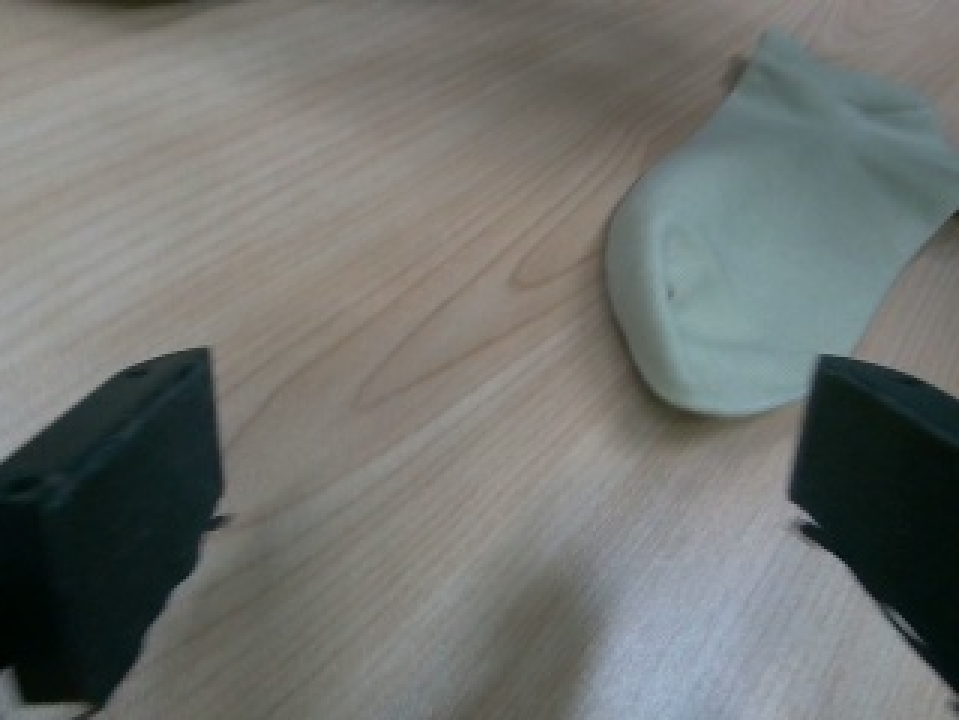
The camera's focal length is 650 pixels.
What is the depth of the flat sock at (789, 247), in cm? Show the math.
Real size ~ 7.3 cm
Edges: (685, 145), (868, 324)
Size in pixels = sqrt((868 - 685)**2 + (324 - 145)**2) = 256 px
Depth = focal length * real size / size in pixels = 650 * 7.3 / 256 = 18.5 cm
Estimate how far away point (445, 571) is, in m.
0.114
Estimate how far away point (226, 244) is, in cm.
14.1
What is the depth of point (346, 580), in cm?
10.9
